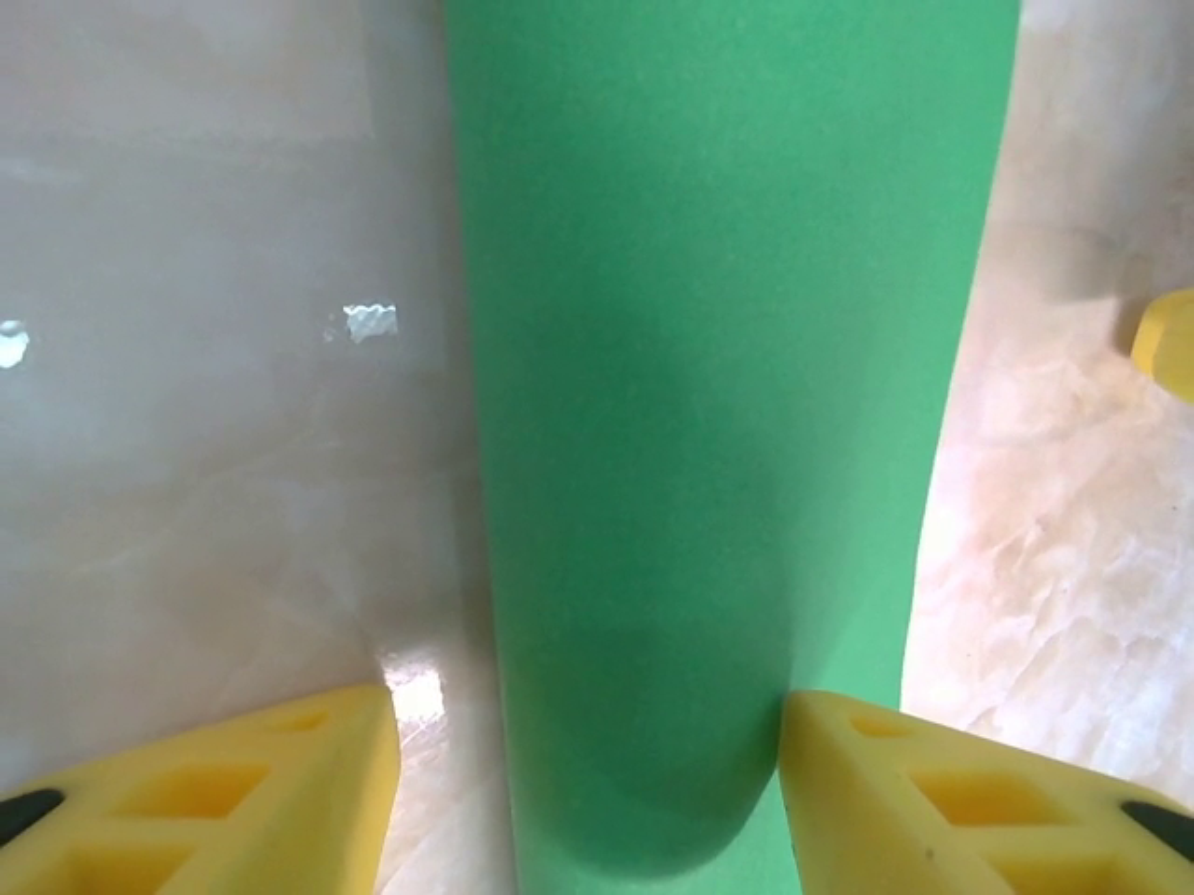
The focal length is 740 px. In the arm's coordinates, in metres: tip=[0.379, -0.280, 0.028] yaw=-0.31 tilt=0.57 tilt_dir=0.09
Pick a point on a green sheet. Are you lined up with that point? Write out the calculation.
Green sheet: pixel (722, 196)
Where the gripper would land: (591, 721)
Gap right in the picture ≈ 0.008 m
Gap up in the picture ≈ 0.063 m
Picture right, in the arm's axes = (cos(yaw), sin(yaw)) = (cos(-0.31), sin(-0.31)) = (0.952, -0.305)
Picture up, in the arm's axes = (-sin(yaw), cos(yaw)) = (0.305, 0.952)
Move = gap right · picture right + gap up · picture up = 0.008 · (0.952, -0.305) + 0.063 · (0.305, 0.952) = (0.027, 0.058) m
New position = tip + move = (0.379, -0.280) + (0.027, 0.058) = (0.406, -0.222) m
Length of the move = √(0.027² + 0.058²) = 0.064 m
Lined up (within 0.02 m)? 0.064 ≥ 0.02, so no
